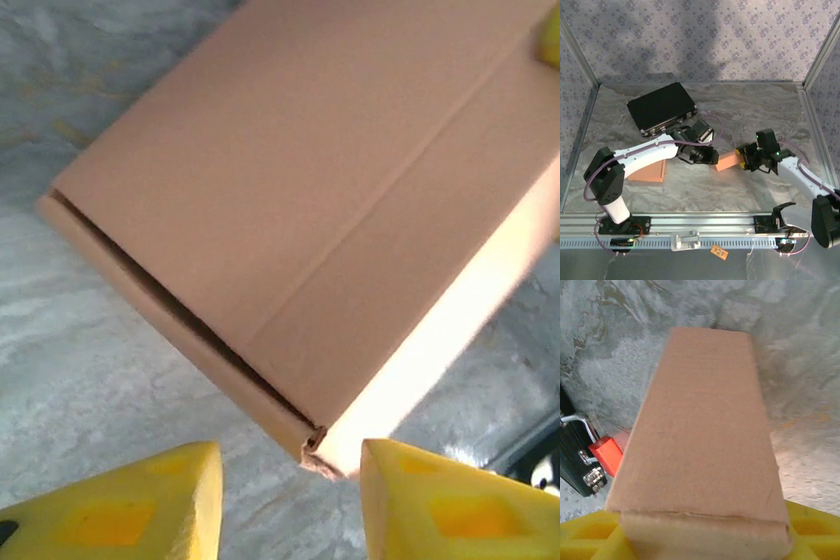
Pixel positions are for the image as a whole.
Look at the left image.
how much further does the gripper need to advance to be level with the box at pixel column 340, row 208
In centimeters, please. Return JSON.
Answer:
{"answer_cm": 4.1}
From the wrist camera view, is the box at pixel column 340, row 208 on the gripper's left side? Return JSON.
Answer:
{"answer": false}
